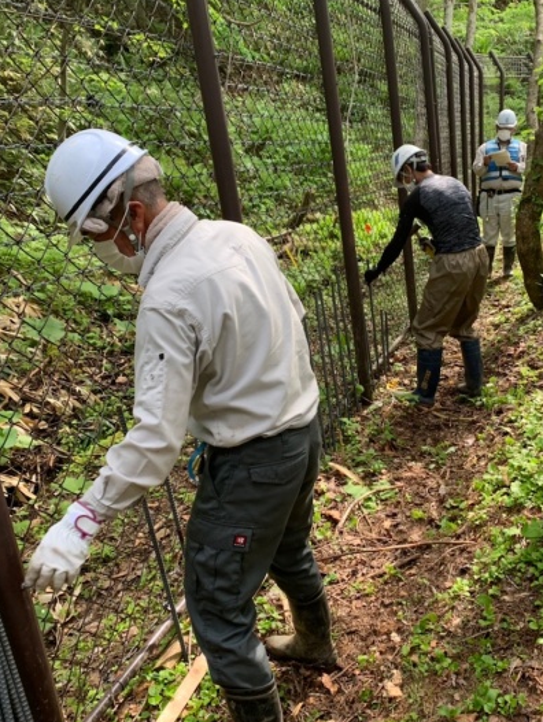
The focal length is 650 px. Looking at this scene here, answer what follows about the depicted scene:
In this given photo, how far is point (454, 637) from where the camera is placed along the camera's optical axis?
9.07ft

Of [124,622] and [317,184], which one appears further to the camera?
[317,184]

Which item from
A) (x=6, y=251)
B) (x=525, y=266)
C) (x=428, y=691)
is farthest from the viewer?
(x=525, y=266)

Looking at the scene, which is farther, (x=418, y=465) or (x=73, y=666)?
(x=418, y=465)

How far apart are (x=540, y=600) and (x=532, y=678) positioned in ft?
1.26

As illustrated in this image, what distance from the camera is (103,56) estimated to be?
257 cm

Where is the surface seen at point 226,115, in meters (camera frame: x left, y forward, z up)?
(0.21, 3.05, 1.15)

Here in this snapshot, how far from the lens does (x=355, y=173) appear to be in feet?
17.8

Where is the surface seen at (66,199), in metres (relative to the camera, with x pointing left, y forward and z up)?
(0.58, 1.87, 0.46)

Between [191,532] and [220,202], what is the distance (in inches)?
61.3

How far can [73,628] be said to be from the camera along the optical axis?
9.98 ft

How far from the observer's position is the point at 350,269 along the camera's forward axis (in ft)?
15.2

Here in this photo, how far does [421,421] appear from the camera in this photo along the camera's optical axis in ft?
16.3

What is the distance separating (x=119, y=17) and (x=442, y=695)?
2996 mm

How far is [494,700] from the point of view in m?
2.40

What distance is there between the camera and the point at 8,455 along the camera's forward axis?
3926mm

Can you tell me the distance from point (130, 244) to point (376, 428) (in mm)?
3165

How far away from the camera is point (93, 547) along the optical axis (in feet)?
11.2

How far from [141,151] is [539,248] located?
5.26 meters

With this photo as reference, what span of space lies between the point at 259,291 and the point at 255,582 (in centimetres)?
97

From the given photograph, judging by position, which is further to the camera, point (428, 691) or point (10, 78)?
point (10, 78)

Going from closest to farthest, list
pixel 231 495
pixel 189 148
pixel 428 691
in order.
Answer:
pixel 231 495 < pixel 428 691 < pixel 189 148

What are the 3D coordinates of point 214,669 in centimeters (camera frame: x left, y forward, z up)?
(19, 217, -102)
